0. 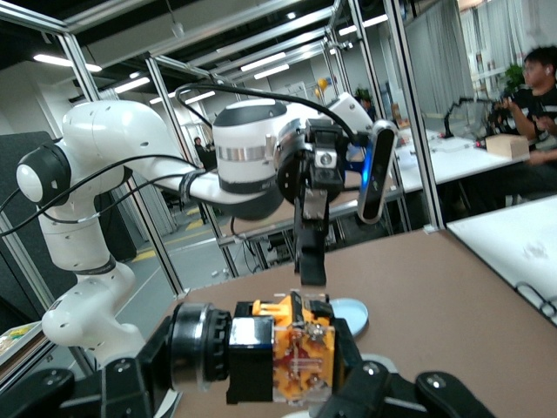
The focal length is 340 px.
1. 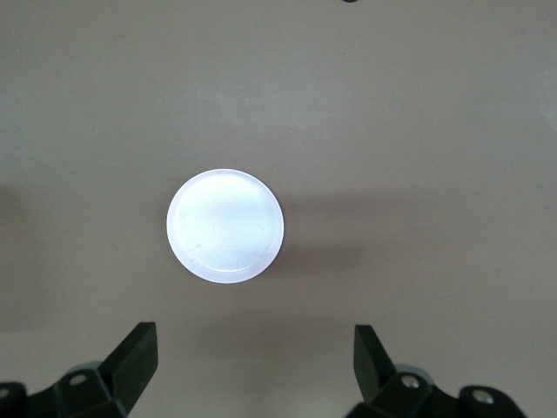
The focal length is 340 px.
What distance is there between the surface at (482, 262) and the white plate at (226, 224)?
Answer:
approximately 428 mm
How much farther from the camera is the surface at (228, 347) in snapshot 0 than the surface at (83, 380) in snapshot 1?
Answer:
24 mm
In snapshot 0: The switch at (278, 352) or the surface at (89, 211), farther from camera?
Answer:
the surface at (89, 211)
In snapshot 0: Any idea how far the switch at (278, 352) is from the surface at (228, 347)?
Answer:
approximately 20 mm
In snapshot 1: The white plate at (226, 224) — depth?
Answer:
approximately 546 mm
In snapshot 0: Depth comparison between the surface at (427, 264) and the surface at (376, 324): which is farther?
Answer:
the surface at (427, 264)
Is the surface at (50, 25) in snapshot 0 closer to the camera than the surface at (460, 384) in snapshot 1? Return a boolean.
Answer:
false
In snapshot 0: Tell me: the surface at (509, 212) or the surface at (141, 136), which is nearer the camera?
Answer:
the surface at (141, 136)
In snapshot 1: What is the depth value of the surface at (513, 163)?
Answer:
approximately 531 mm
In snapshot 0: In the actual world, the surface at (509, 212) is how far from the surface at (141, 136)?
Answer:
approximately 1324 mm
